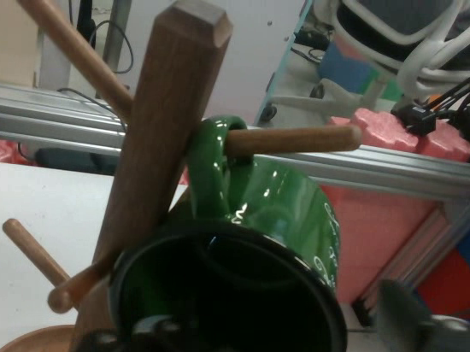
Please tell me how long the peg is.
2.0 inches.
